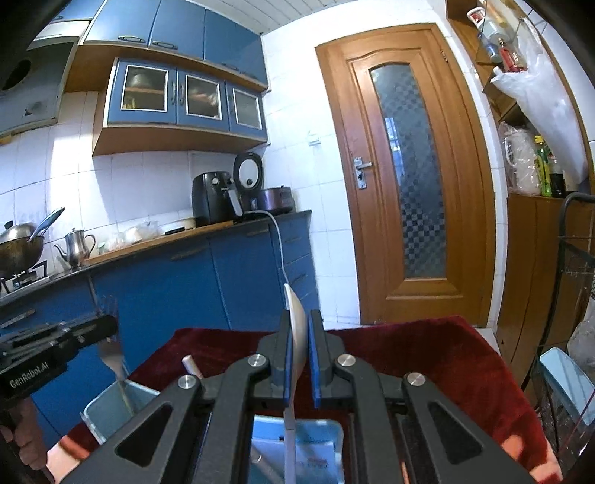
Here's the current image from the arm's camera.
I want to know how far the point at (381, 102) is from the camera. Approx. 100.4cm.
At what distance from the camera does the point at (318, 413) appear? Approx. 20.8cm.
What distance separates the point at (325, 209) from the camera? Approx. 138.3cm.
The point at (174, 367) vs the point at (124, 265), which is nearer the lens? The point at (174, 367).
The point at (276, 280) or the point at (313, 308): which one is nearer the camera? The point at (276, 280).
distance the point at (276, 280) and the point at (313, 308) Approx. 45.8cm.
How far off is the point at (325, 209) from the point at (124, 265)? Approx. 114.0cm.
